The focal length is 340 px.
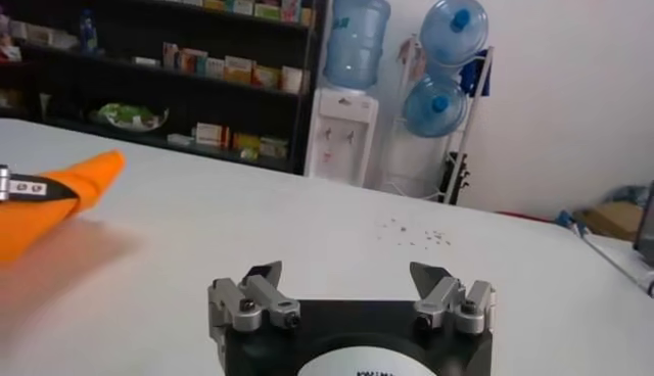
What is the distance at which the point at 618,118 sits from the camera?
71.29 inches

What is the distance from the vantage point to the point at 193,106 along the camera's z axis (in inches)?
77.85

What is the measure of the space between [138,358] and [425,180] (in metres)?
1.90

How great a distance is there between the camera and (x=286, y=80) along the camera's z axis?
165.9 cm

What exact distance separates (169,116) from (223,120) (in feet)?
1.12

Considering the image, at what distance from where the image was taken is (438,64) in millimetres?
1479

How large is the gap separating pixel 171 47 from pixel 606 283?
82.05 inches

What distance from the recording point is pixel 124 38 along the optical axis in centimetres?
189.7

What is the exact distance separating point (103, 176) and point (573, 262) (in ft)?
2.13

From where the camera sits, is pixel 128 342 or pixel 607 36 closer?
pixel 128 342

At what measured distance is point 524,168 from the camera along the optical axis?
194.7 centimetres

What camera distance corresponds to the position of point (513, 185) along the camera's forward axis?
1990 mm

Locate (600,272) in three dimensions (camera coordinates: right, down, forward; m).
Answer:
(0.407, 0.125, 0.501)

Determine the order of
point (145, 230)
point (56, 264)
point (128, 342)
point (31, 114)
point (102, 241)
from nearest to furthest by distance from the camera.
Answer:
point (128, 342) → point (56, 264) → point (102, 241) → point (145, 230) → point (31, 114)

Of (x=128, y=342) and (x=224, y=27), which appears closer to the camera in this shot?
(x=128, y=342)

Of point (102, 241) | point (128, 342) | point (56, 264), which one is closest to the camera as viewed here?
point (128, 342)

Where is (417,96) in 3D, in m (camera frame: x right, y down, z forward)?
(0.396, -0.425, 1.530)

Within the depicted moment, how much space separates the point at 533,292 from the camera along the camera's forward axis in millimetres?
422

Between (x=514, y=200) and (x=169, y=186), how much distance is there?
202.4cm

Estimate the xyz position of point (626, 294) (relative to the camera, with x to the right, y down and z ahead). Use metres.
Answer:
(0.403, 0.143, 0.452)

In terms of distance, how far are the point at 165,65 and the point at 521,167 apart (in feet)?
7.00

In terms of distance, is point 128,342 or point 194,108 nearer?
point 128,342

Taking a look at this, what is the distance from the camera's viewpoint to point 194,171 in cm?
61.8
